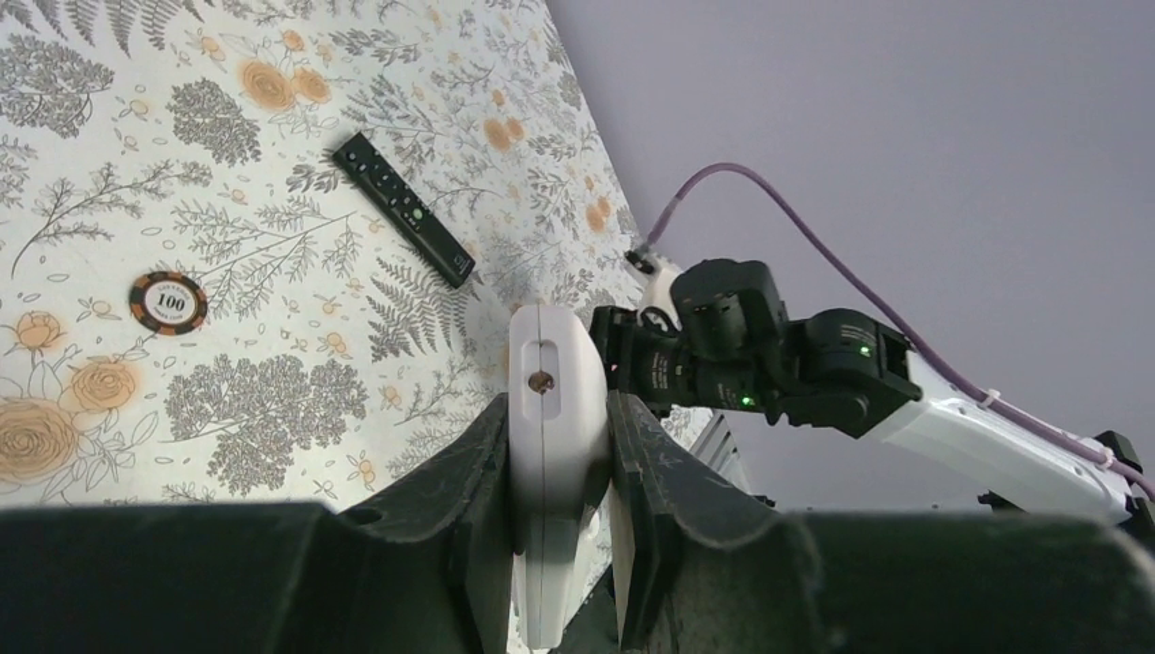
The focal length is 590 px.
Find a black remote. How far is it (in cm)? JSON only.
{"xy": [358, 160], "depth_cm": 47.8}
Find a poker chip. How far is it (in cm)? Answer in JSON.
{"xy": [166, 296], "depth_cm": 34.8}
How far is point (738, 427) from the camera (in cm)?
94.0
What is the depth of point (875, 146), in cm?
72.2
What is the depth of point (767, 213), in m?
0.81
